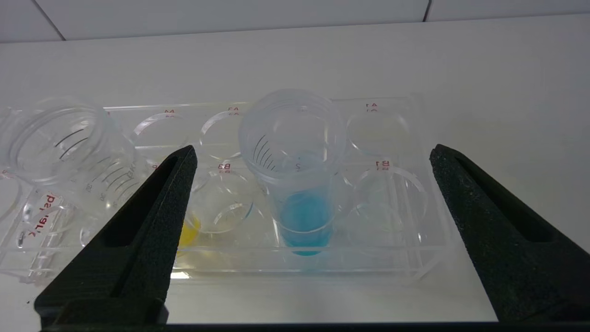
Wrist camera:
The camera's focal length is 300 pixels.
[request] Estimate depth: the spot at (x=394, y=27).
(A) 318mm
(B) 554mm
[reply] A
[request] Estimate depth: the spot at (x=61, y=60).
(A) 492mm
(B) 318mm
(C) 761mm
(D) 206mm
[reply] B
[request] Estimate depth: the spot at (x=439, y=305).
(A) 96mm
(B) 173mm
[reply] B
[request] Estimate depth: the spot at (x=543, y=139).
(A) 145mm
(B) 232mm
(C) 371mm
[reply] B
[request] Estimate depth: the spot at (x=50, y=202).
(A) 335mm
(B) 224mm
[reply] B
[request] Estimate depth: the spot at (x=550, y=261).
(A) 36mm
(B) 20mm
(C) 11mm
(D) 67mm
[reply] D
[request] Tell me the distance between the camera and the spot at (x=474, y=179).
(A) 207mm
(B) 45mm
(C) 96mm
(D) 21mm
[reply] C
